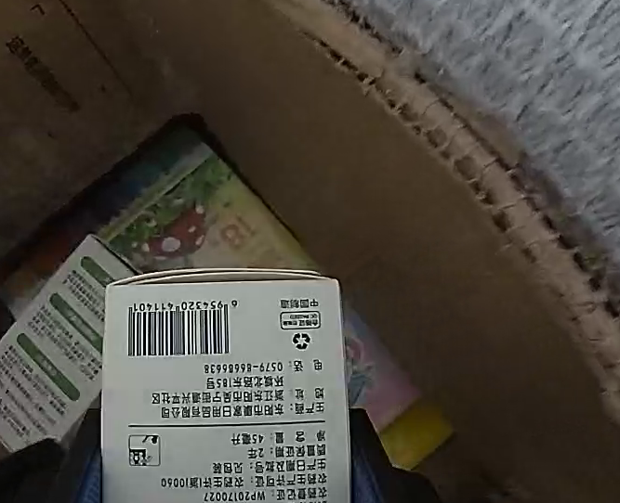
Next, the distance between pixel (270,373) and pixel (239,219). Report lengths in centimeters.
It comes to 17.3 cm.

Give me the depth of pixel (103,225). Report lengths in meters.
0.272 m from the camera.

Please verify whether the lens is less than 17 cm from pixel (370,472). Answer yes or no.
Yes.

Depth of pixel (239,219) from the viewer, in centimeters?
The camera is 27.5 cm from pixel (239,219).

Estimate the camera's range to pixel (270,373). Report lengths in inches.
About 4.3 in from the camera.

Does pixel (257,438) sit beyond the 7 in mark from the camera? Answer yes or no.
No.

